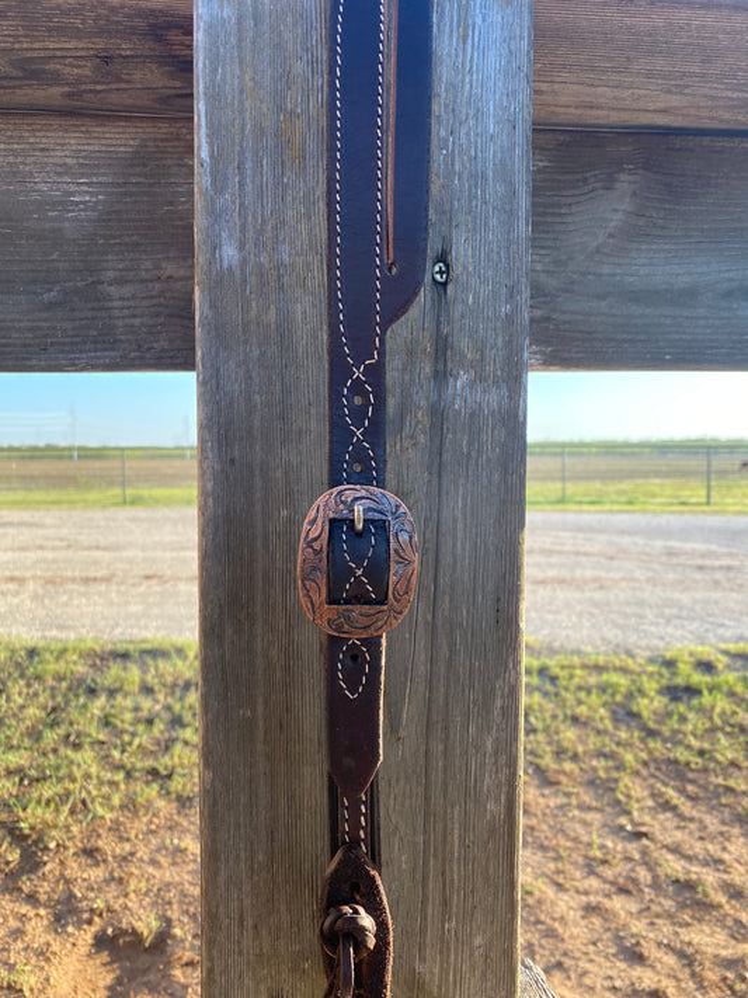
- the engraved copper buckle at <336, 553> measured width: 4 centimeters
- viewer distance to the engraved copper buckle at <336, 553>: 31 centimeters
